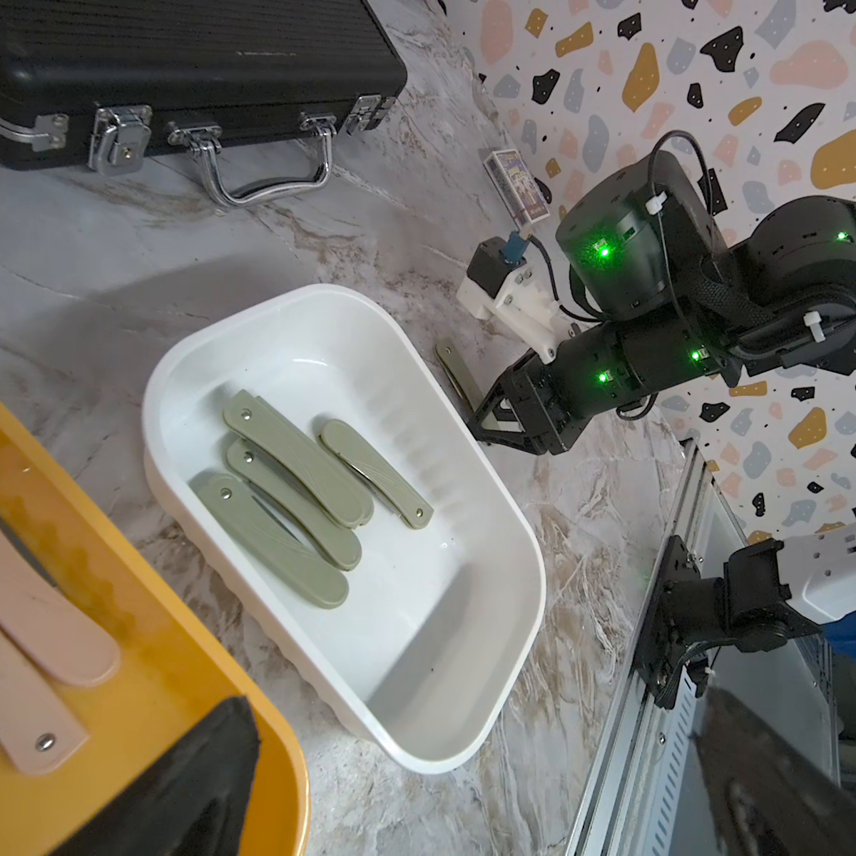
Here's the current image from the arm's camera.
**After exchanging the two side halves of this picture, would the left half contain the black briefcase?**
no

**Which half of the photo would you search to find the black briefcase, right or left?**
left

